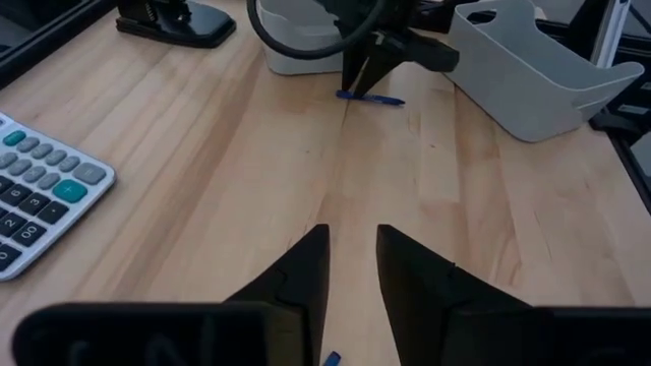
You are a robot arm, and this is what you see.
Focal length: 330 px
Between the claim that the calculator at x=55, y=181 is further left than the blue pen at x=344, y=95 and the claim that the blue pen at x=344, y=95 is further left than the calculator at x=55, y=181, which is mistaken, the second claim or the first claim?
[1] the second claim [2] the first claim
[1]
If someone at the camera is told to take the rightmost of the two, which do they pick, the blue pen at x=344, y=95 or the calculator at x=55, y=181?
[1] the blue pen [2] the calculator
[1]
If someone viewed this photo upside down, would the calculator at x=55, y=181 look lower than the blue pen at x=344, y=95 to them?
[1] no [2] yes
[1]
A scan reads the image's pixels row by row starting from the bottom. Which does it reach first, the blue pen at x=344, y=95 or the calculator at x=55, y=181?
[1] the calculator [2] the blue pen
[1]
